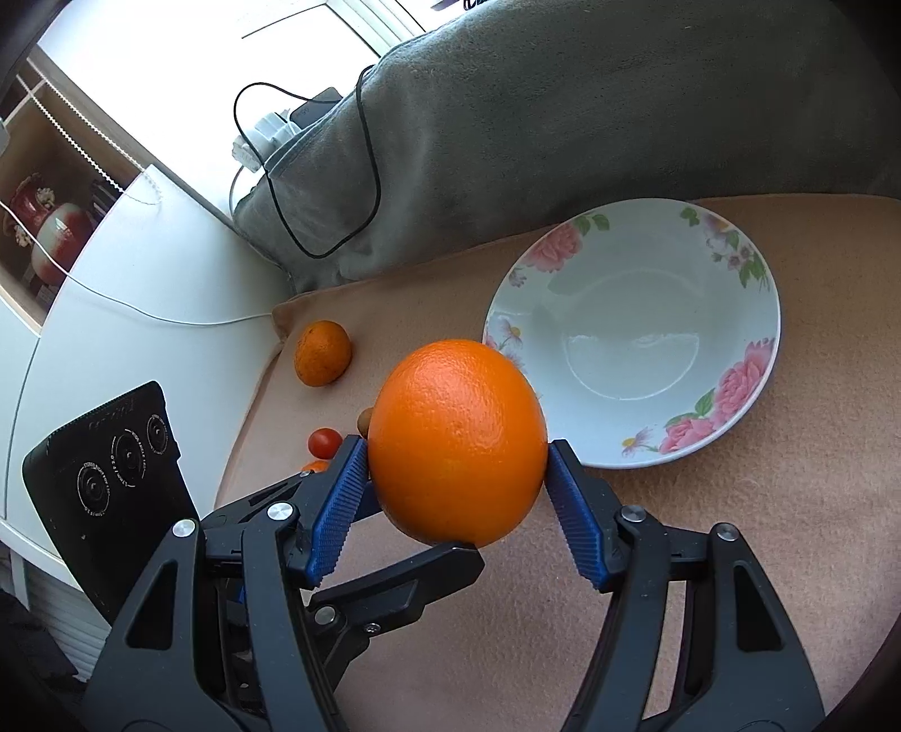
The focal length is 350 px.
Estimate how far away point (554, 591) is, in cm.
14.1
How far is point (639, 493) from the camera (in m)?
0.145
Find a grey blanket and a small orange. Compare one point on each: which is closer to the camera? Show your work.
Grey blanket: pixel (523, 115), depth: about 17.5 cm
Small orange: pixel (458, 433), depth: about 9.4 cm
Depths: 9.4 < 17.5
Closer: small orange
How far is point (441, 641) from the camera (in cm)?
15.3
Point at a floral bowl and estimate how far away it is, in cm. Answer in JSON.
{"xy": [639, 321], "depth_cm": 18.5}
